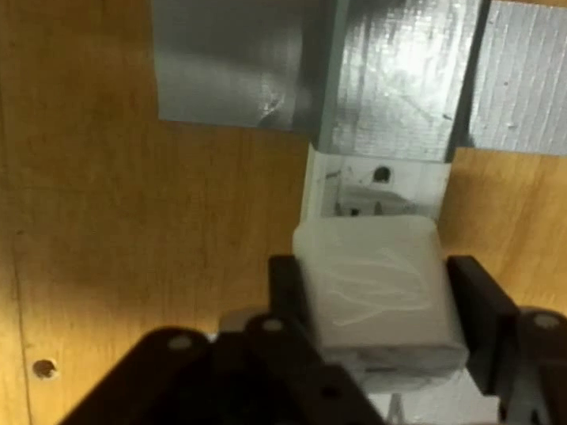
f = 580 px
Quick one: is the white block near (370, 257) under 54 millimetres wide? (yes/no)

yes

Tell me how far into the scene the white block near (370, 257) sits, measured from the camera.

It's about 162 millimetres away.

